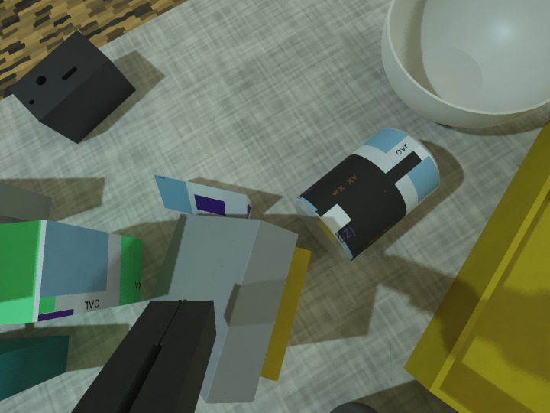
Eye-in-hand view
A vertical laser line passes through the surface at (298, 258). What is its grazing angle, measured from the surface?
around 90°
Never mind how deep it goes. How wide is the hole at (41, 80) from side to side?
around 1.1 cm
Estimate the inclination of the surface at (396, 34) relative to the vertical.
around 39°
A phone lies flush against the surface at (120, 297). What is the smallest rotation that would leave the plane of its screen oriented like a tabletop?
around 90°
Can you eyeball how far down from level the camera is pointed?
around 77°
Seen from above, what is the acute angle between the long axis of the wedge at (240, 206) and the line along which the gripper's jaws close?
around 15°
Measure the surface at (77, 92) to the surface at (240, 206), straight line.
around 20.3 cm
